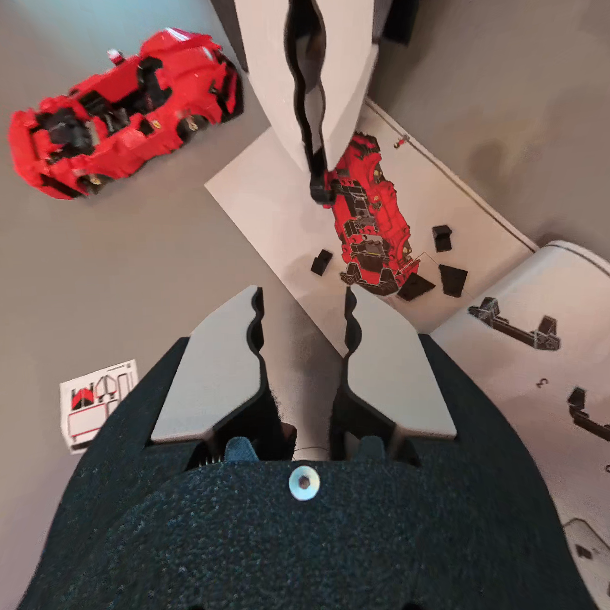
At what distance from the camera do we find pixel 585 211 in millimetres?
146

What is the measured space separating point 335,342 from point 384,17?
0.156 metres

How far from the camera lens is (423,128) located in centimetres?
16.8

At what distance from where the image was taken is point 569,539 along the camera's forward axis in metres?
0.128

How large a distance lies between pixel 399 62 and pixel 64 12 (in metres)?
0.318

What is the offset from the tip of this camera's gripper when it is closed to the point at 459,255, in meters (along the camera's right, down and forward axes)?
(0.094, -0.021, 0.011)

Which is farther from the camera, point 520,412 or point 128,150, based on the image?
point 128,150

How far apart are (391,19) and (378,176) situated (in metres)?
0.073

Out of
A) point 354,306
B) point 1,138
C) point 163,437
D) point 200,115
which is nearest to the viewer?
point 163,437

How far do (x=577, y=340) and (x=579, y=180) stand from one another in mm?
97

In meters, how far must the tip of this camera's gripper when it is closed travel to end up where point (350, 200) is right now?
0.074

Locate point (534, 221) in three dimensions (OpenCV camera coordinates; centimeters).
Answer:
(13.4, -4.9, 15.0)

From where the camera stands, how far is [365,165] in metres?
0.172

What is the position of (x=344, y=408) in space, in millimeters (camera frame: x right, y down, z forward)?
(12, 30, 75)

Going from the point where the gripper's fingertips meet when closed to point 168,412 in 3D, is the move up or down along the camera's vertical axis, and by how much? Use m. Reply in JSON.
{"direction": "down", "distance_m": 0.037}

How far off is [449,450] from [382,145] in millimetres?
182

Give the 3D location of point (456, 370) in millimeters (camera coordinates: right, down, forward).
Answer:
(46, 20, 78)

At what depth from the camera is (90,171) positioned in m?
0.187

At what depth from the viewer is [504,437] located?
61mm

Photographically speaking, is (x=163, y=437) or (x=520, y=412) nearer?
(x=163, y=437)

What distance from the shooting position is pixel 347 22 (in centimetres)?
11.2

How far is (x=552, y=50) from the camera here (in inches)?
6.24

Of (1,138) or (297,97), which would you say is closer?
(297,97)

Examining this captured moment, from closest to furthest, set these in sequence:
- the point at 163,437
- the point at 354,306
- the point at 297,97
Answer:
the point at 163,437
the point at 354,306
the point at 297,97

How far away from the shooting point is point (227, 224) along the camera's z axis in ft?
0.613

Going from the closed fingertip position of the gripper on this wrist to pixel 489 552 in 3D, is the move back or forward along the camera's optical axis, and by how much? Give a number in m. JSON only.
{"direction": "back", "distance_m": 0.103}

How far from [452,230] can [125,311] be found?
23.5 cm
